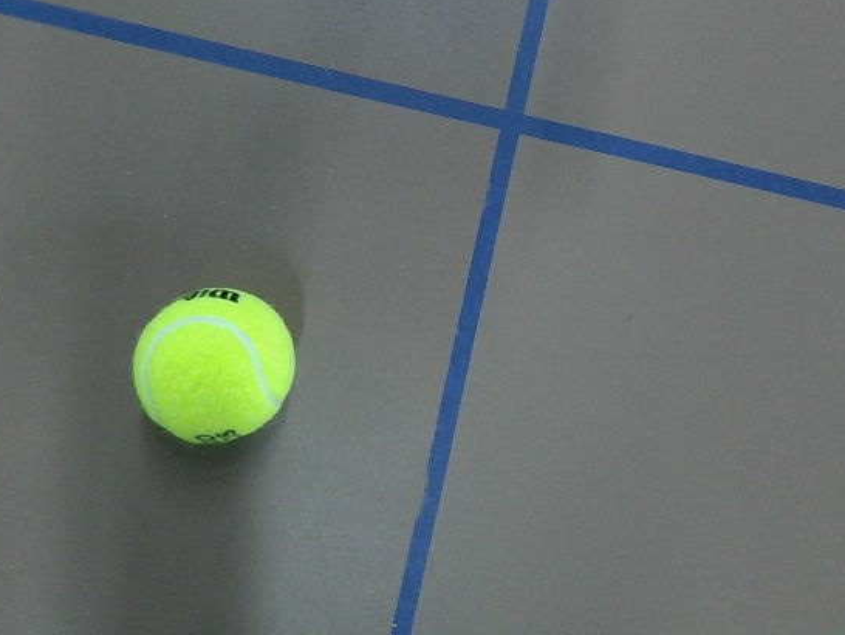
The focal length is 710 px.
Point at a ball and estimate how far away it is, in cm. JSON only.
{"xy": [215, 356], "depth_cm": 29.3}
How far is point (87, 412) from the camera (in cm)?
35.2
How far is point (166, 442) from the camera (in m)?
0.355
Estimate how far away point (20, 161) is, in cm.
34.6
